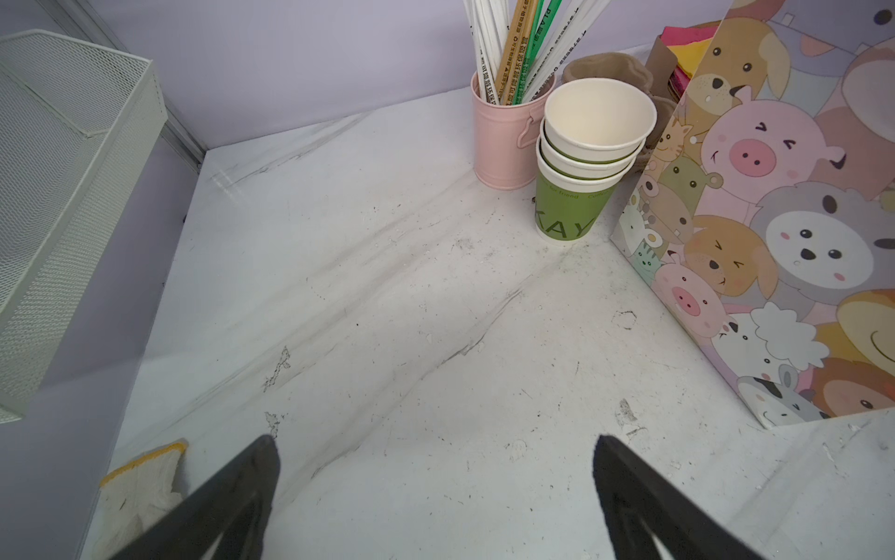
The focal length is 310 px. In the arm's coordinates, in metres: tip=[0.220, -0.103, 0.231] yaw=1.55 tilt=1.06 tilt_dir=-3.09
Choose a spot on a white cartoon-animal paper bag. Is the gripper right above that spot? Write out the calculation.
White cartoon-animal paper bag: at (753, 232)
Spot straight below the gripper: (467, 486)
Error right in the picture: about 0.210 m
Error up in the picture: about 0.132 m
Picture right, in the arm's axes = (cos(yaw), sin(yaw)) = (cos(1.55), sin(1.55)) = (0.021, 1.000)
Picture up, in the arm's axes = (-sin(yaw), cos(yaw)) = (-1.000, 0.021)
Move = error right * picture right + error up * picture up = 0.210 * (0.021, 1.000) + 0.132 * (-1.000, 0.021) = (-0.128, 0.213) m
Goal = tip + move = (0.220, -0.103) + (-0.128, 0.213) = (0.092, 0.110) m
Distance to move = sqrt((-0.128)^2 + 0.213^2) = 0.249 m
Lined up (within 0.02 m)? 0.249 >= 0.02, so no
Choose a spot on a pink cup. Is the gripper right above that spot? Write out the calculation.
Pink cup: at (508, 125)
Spot straight below the gripper: (467, 486)
Error right in the picture: about 0.068 m
Error up in the picture: about 0.312 m
Picture right, in the arm's axes = (cos(yaw), sin(yaw)) = (cos(1.55), sin(1.55)) = (0.021, 1.000)
Picture up, in the arm's axes = (-sin(yaw), cos(yaw)) = (-1.000, 0.021)
Move = error right * picture right + error up * picture up = 0.068 * (0.021, 1.000) + 0.312 * (-1.000, 0.021) = (-0.311, 0.075) m
Goal = tip + move = (0.220, -0.103) + (-0.311, 0.075) = (-0.091, -0.028) m
Distance to move = sqrt((-0.311)^2 + 0.075^2) = 0.320 m
Lined up (within 0.02 m)? 0.320 >= 0.02, so no
